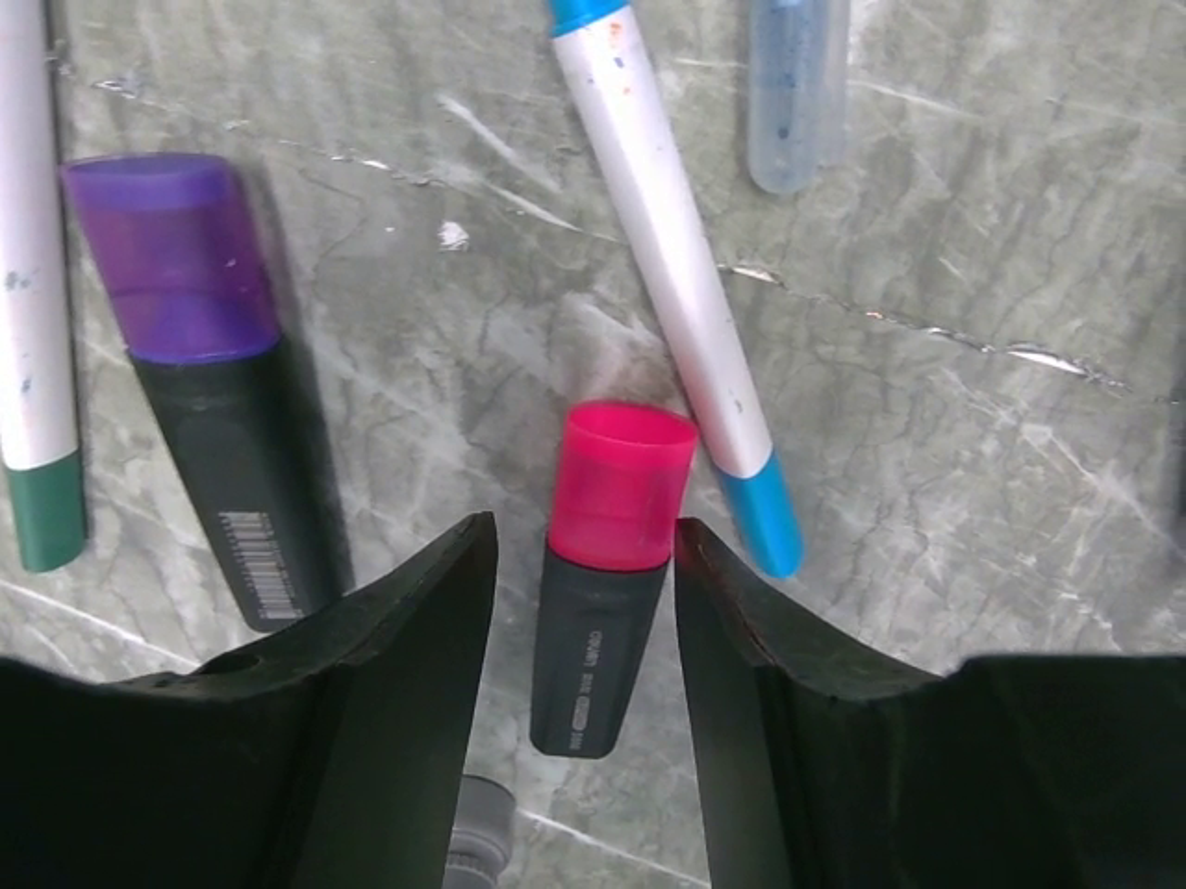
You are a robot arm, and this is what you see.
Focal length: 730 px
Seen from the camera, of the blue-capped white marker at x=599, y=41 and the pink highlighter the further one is the pink highlighter.
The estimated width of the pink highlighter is 0.026 metres.
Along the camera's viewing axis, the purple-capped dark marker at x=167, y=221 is 0.115 metres out.
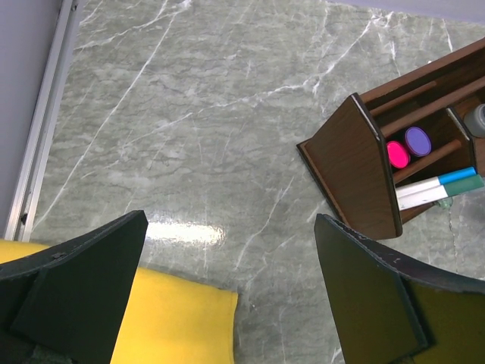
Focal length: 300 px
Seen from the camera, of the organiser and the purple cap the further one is the organiser.
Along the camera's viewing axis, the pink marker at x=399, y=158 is 0.265 metres out.
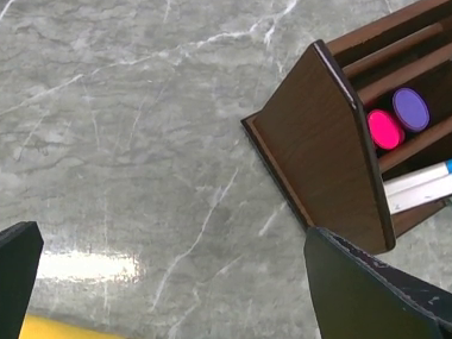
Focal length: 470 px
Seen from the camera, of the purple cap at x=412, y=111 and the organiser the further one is the organiser.
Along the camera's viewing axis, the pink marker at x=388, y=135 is 0.286 metres out.
